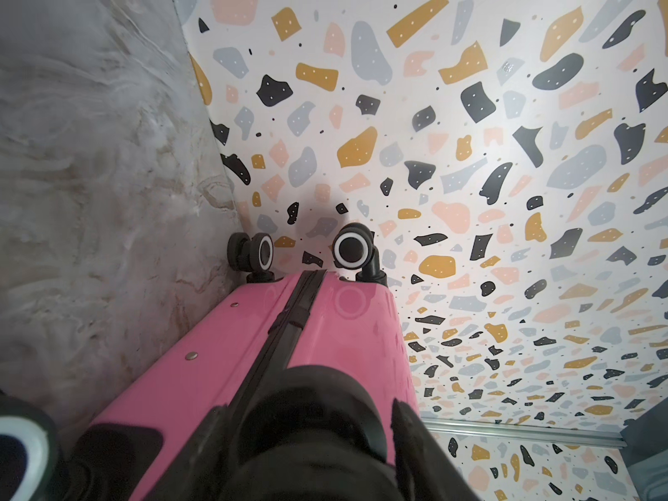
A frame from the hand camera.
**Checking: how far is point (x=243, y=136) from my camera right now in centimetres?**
37.4 centimeters

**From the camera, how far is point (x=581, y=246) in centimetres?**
46.2 centimeters

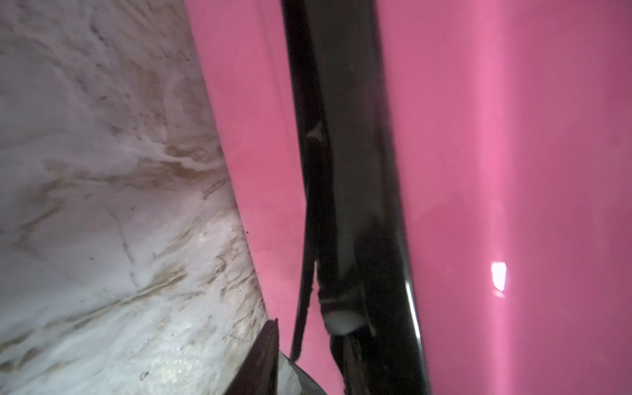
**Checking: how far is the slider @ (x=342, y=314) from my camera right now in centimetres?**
8.6 centimeters

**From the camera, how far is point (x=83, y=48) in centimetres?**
10.7 centimeters

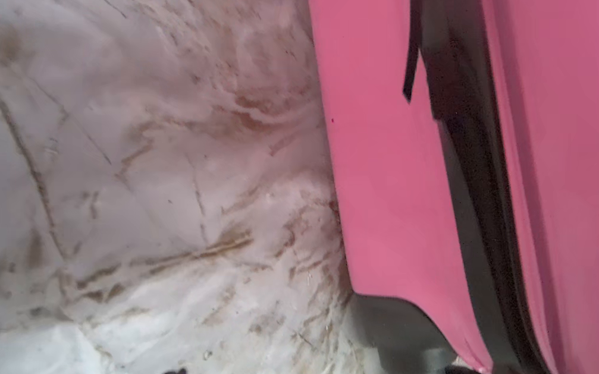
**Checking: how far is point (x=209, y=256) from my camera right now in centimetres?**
20.3 centimeters

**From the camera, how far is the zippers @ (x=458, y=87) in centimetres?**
13.7 centimeters

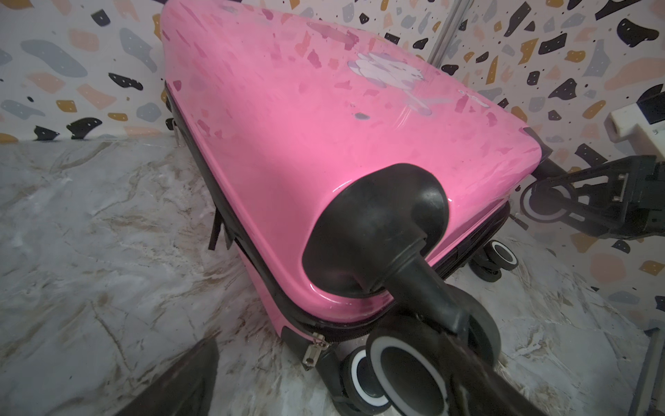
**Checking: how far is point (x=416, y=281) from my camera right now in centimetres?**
11.0 centimeters

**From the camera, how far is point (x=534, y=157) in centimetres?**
26.0 centimeters

